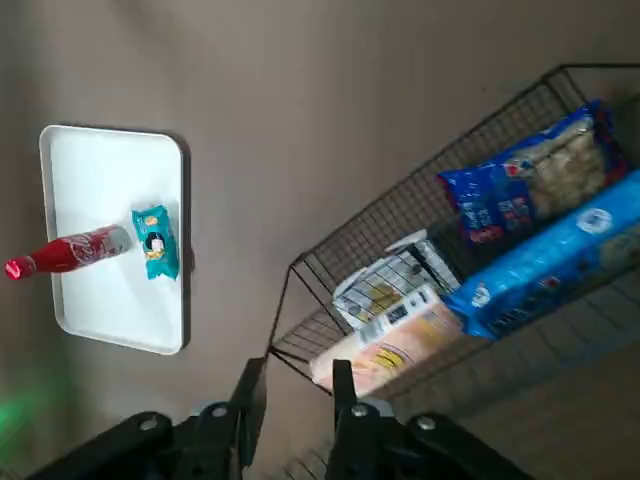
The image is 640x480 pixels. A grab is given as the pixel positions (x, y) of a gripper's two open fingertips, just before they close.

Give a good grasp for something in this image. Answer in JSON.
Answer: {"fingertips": [[33, 245], [46, 279]]}

